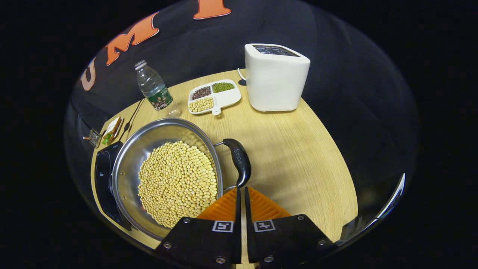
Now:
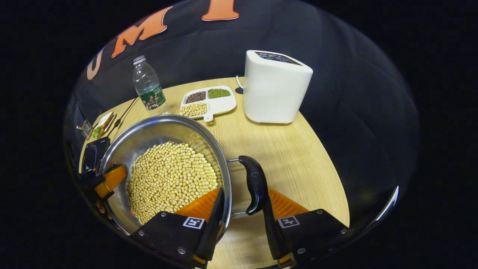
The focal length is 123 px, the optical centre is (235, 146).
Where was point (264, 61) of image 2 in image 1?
[262, 56]
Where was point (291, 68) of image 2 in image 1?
[288, 60]
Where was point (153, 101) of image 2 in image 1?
[161, 102]
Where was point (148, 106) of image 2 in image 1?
[157, 106]
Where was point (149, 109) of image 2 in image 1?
[158, 109]
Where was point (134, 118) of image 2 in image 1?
[143, 120]
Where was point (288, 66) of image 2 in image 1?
[285, 58]
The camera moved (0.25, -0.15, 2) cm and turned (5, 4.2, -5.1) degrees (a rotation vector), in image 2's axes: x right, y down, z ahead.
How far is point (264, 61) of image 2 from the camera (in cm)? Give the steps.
Match in image 1: (262, 56)
Lens distortion: too large to triangulate
Depth by eye ≈ 14.3 cm
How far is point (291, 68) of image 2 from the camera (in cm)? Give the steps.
Match in image 1: (288, 60)
Lens distortion: too large to triangulate
Depth by eye ≈ 14.2 cm
